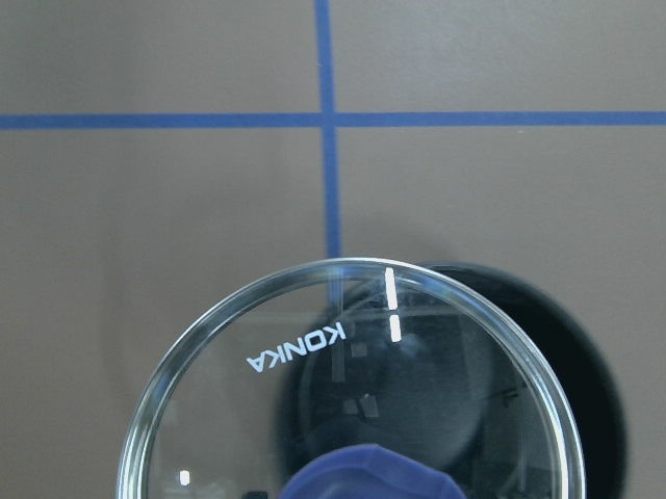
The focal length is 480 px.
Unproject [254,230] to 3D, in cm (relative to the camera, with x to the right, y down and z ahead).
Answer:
(-5.2, -1.4, 32.3)

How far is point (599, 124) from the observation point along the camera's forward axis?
1.113ft

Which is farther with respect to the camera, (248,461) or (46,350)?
(46,350)

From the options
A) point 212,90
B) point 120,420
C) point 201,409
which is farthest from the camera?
point 212,90

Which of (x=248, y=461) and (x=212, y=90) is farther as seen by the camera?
(x=212, y=90)

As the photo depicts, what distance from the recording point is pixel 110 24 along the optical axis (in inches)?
12.96

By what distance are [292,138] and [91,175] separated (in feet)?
0.45

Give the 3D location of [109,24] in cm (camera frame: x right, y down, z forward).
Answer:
(-15.3, -15.6, 32.9)

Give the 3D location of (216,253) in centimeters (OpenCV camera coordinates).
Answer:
(-7.7, 0.1, 32.0)

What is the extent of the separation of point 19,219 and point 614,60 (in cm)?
42.4

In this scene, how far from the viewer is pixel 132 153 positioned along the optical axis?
1.060 ft

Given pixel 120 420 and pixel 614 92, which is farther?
pixel 614 92

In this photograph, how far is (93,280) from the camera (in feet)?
1.03

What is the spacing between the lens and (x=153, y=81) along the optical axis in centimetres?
32.7

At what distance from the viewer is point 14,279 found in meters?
0.31

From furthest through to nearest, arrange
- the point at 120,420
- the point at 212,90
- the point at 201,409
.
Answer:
the point at 212,90, the point at 120,420, the point at 201,409

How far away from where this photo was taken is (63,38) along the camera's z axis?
32.7 cm

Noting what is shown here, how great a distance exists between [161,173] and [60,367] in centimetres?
14.1

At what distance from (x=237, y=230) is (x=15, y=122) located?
166mm

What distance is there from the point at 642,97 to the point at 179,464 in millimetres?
378

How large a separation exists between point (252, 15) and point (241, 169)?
0.11m

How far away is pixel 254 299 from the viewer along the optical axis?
224 mm

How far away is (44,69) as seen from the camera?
0.33 m
